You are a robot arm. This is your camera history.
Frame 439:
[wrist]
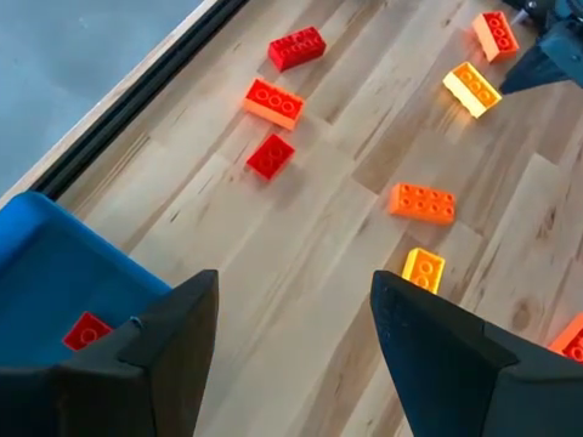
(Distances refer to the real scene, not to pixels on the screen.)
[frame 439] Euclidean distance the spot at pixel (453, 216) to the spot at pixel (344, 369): 21.3cm.
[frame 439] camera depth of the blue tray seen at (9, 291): 35.2cm.
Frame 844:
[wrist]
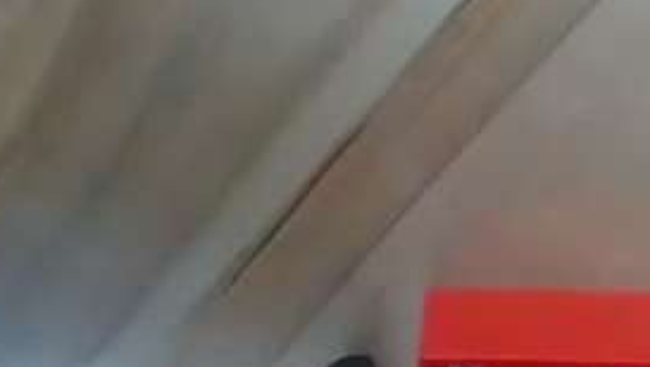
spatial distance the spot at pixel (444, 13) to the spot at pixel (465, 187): 2.2cm.
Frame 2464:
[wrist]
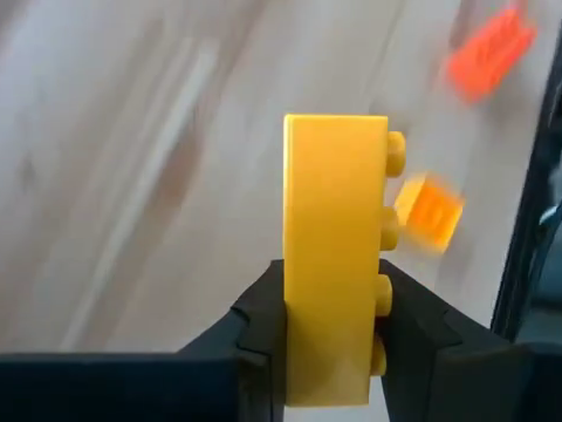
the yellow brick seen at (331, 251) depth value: 7.9cm.
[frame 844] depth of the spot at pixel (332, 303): 10.8cm.
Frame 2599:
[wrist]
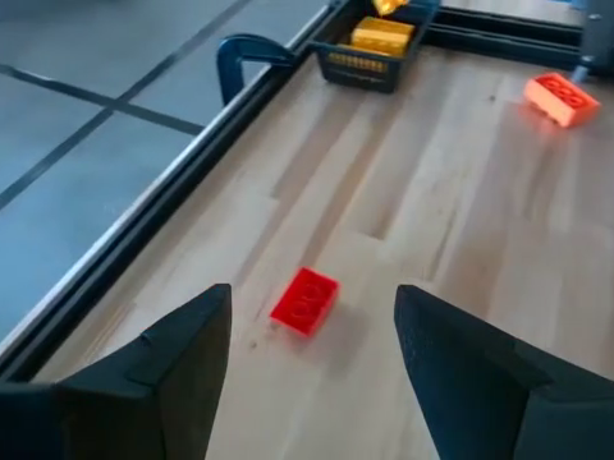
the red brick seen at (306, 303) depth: 29.6cm.
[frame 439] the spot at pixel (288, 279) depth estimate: 40.4cm.
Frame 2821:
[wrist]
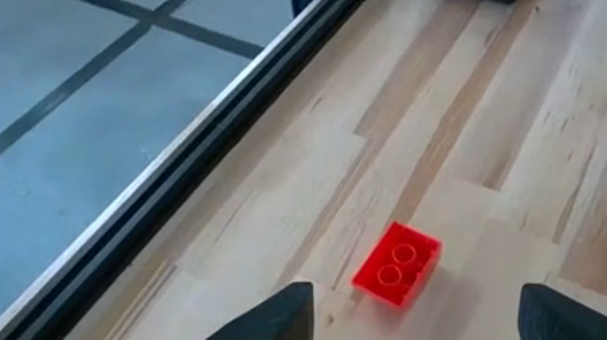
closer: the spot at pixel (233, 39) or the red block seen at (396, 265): The red block seen at (396, 265).
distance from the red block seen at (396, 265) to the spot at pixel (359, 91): 17.1cm.
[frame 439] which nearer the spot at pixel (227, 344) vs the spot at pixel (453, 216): The spot at pixel (227, 344).
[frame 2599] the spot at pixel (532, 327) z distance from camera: 30.4cm.
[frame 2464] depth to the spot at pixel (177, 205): 19.8cm.
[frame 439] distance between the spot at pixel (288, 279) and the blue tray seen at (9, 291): 26.9cm.
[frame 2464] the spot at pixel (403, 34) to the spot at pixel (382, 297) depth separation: 17.1cm.
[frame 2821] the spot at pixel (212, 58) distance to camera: 196.6cm.
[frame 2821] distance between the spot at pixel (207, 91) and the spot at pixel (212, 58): 18.3cm.
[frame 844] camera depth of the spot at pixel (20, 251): 11.3cm.
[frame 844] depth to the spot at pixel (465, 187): 10.0cm.
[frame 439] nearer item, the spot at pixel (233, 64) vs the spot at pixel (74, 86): The spot at pixel (233, 64).
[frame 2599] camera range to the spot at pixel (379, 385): 27.9cm.
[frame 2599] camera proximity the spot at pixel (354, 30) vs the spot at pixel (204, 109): The spot at pixel (354, 30).
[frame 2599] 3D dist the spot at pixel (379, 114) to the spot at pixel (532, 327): 26.7cm.
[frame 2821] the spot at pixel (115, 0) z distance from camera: 230.7cm.
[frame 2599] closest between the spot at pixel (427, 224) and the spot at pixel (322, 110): The spot at pixel (427, 224).
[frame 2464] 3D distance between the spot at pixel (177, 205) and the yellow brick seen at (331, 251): 13.6cm.
